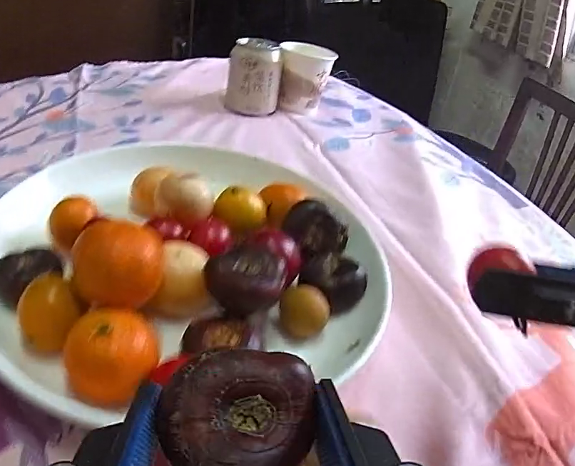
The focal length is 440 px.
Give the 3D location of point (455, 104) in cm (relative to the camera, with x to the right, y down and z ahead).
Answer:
(68.4, -52.9, 163.6)

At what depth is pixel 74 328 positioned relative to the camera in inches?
6.71

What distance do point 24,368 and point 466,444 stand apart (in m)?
0.233

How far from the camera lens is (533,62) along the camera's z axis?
50.89 inches

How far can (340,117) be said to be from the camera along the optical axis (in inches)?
22.13

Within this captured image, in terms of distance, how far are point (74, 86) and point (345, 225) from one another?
0.441 m

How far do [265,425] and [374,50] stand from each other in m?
1.497

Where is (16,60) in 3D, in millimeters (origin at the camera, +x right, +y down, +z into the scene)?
(-695, -487, 942)

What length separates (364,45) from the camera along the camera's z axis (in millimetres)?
1373

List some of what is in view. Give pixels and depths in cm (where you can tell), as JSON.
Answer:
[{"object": "dark purple water chestnut", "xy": [235, 428]}, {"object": "paper cup", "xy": [308, 77], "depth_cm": 52.5}, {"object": "can", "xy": [253, 75], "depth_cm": 50.0}]

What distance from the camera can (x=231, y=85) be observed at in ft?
1.698

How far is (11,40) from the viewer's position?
91.0cm

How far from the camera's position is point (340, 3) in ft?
4.109

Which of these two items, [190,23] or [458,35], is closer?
[190,23]

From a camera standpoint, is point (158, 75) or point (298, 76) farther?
point (158, 75)

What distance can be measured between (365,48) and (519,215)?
112.2 cm

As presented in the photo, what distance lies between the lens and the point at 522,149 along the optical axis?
140.8 cm
